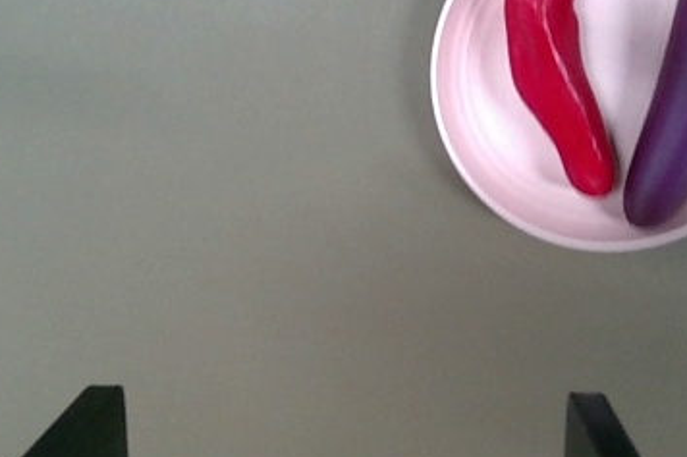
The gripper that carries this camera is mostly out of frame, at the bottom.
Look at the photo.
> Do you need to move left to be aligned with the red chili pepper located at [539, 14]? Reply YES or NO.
NO
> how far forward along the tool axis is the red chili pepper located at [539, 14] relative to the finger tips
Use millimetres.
228 mm
